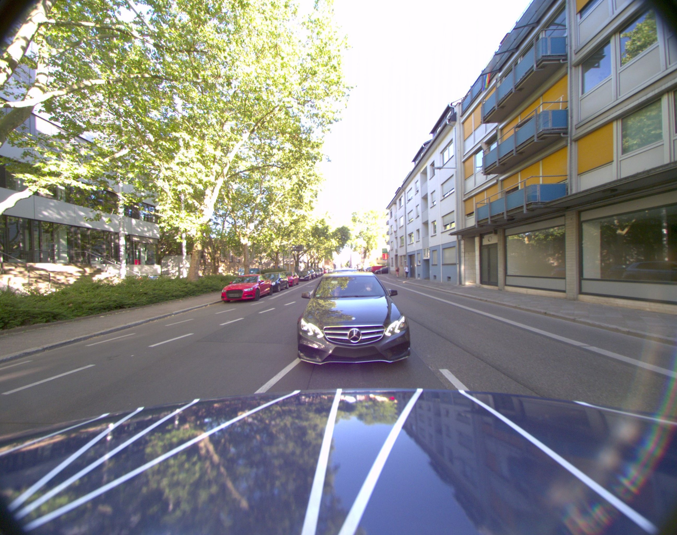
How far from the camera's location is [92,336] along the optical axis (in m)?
6.55

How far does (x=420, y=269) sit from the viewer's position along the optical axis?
26809 millimetres

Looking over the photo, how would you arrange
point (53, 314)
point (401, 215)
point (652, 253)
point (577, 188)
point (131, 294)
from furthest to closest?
point (401, 215), point (652, 253), point (131, 294), point (577, 188), point (53, 314)

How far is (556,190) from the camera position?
29.7 ft

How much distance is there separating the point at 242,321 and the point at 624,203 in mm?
12663

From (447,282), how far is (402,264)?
1566cm

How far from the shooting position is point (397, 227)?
131 feet

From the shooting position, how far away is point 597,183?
814cm

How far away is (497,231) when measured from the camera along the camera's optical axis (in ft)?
44.0

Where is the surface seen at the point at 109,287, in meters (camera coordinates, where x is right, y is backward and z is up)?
(-9.95, -10.28, -0.76)

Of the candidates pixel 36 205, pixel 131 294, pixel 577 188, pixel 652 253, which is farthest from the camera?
pixel 36 205

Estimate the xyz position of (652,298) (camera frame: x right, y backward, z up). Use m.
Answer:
(8.90, -6.76, -0.80)

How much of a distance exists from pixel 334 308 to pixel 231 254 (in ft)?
173

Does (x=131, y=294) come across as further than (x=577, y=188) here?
Yes

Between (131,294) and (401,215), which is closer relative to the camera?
(131,294)

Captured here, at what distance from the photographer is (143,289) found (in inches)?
450

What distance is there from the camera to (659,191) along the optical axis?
252 inches

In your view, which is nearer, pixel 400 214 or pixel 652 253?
pixel 652 253

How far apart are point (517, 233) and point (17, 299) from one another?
19.6 meters

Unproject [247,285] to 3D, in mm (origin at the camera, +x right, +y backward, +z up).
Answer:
(-4900, -12569, -809)

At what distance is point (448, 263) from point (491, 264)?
226 inches

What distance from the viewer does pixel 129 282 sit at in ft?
39.0

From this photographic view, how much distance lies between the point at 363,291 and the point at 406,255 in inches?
1144
